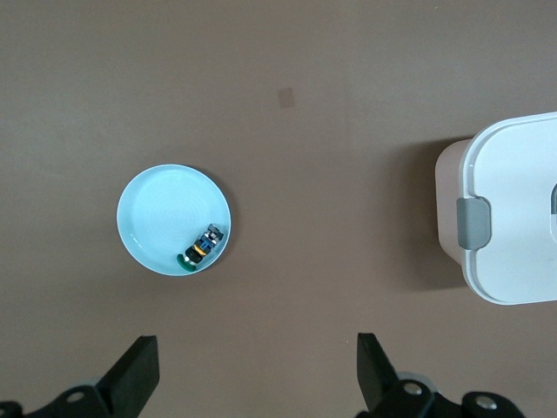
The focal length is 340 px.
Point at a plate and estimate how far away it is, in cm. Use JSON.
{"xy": [169, 205], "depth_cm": 55.9}
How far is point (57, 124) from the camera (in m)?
0.539
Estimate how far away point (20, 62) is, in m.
0.524
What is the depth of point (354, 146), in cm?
54.5
